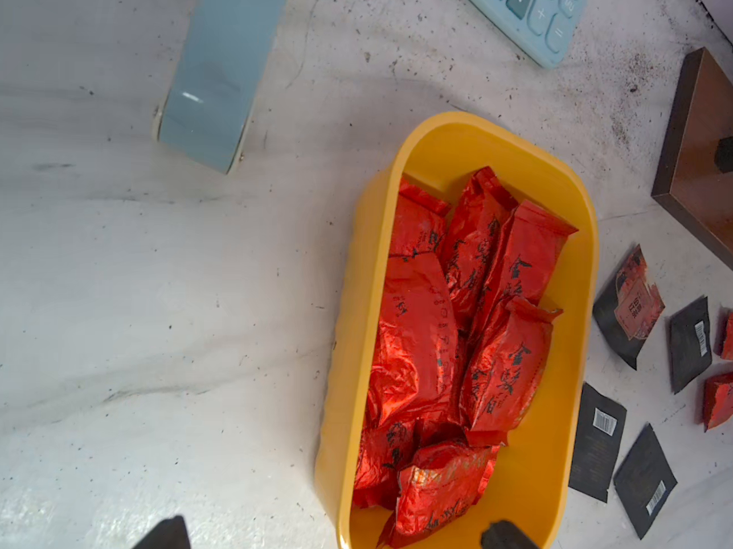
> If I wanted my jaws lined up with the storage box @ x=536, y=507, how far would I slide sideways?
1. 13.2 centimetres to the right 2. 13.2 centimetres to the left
1. 13.2 centimetres to the right
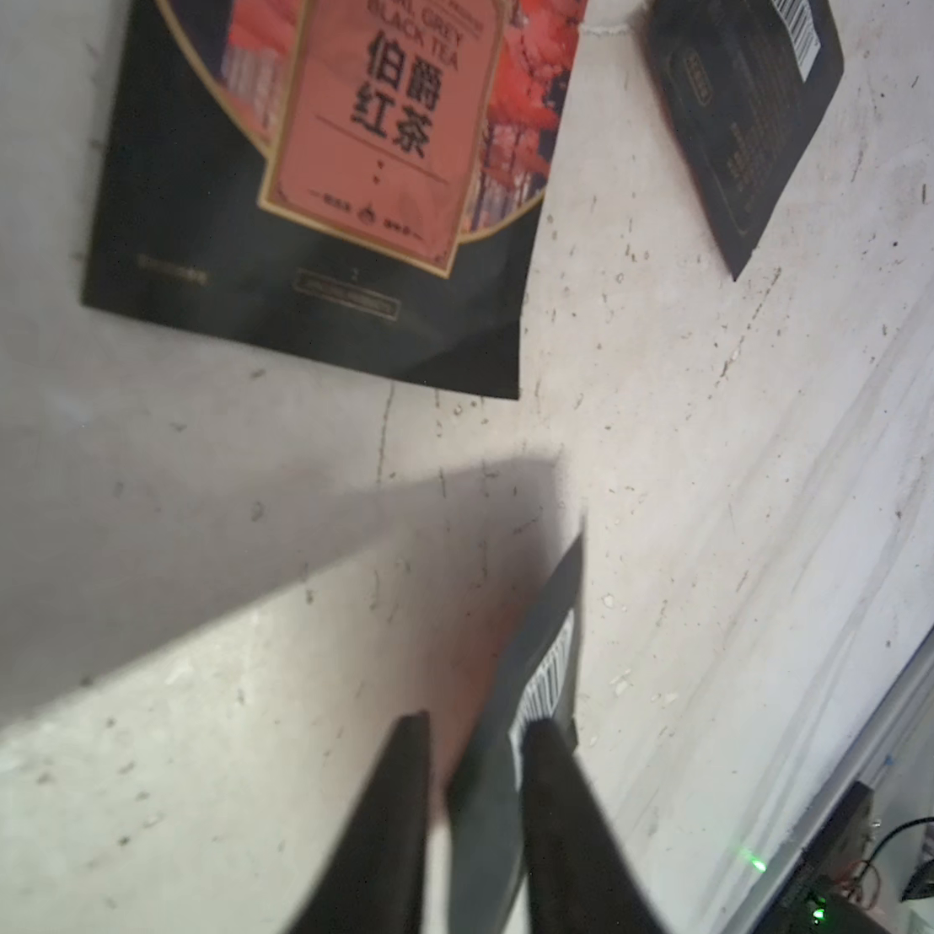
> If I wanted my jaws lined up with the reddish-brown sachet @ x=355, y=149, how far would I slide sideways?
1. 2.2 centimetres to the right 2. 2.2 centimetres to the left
2. 2.2 centimetres to the left
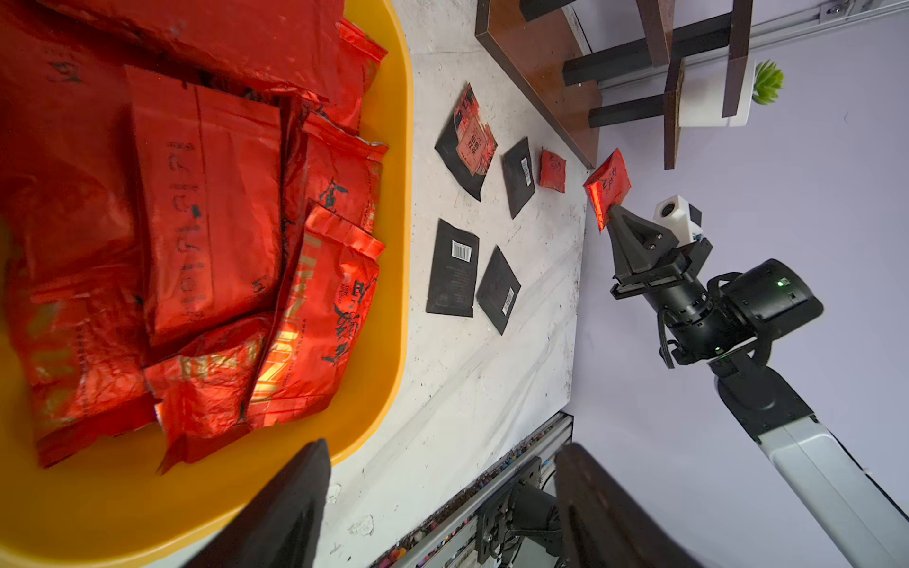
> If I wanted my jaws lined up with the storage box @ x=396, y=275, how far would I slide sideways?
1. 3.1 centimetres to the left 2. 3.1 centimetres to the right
1. 3.1 centimetres to the left
